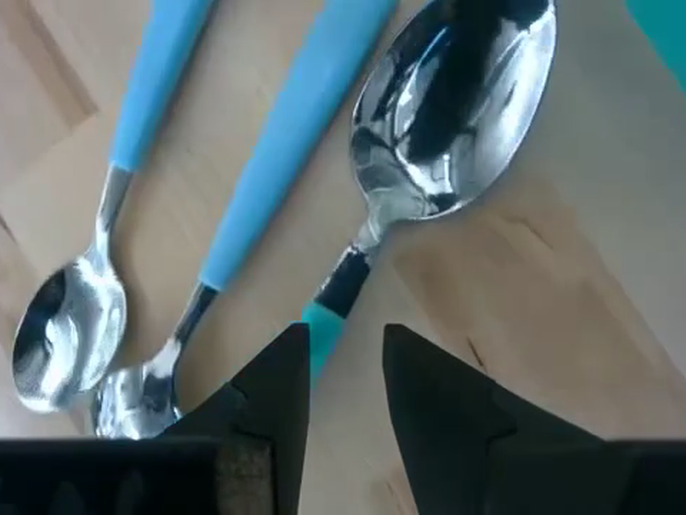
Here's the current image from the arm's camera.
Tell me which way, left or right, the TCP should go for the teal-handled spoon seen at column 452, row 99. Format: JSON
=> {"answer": "right"}
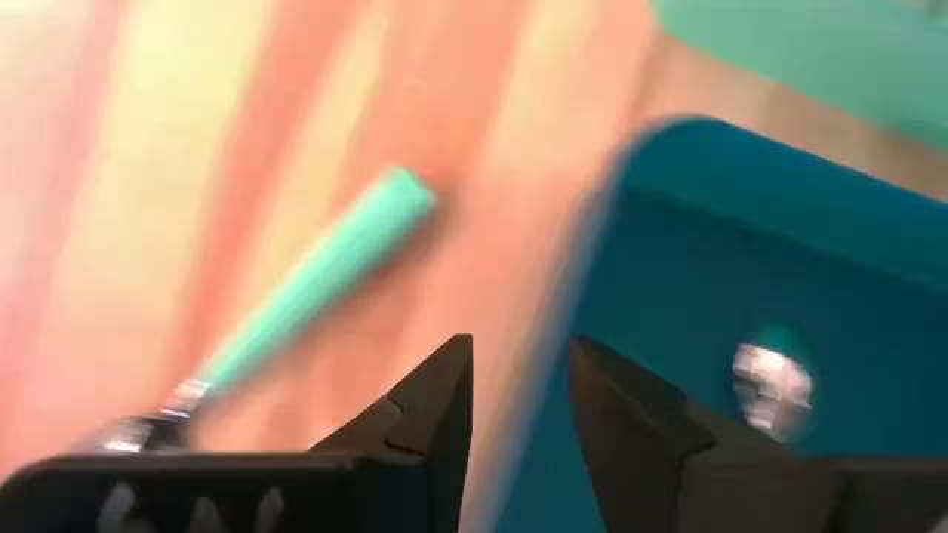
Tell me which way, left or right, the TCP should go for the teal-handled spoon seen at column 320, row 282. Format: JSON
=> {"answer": "left"}
